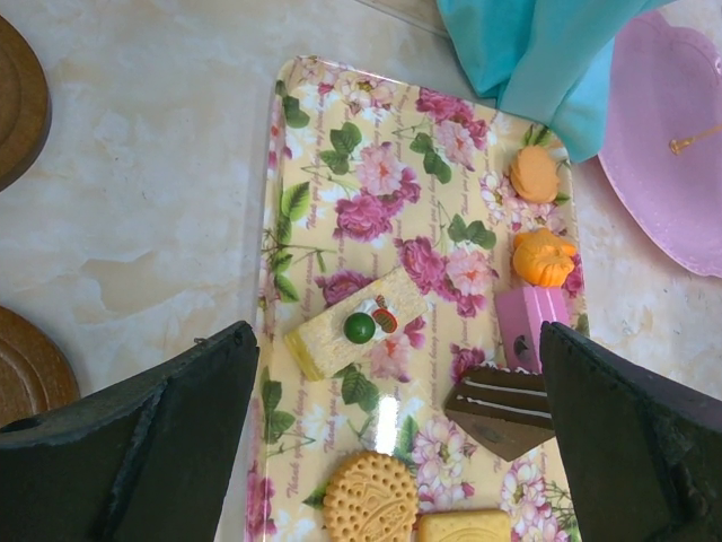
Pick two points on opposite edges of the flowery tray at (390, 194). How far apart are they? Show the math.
Actual span: about 23.0 cm
Edges: (412, 86), (412, 472)
Span in pixels = 472 - 86 = 386 px
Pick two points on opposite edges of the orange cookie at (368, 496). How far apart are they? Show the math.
Actual span: about 4.6 cm
Edges: (325, 496), (416, 496)
Span in pixels = 416 - 325 = 91 px
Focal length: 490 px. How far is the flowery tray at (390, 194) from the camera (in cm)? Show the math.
Distance = focal length * actual span / span in pixels = 490 * 23.0 / 386 = 29.2 cm
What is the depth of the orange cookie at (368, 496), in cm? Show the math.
Distance = focal length * actual span / span in pixels = 490 * 4.6 / 91 = 24.8 cm
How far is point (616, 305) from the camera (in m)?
0.362
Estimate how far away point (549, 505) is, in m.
0.290
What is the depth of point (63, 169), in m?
0.225
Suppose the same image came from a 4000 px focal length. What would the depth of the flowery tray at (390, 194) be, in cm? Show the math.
Distance = focal length * actual span / span in pixels = 4000 * 23.0 / 386 = 238.3 cm
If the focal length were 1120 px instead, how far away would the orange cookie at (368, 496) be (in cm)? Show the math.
Distance = focal length * actual span / span in pixels = 1120 * 4.6 / 91 = 56.6 cm
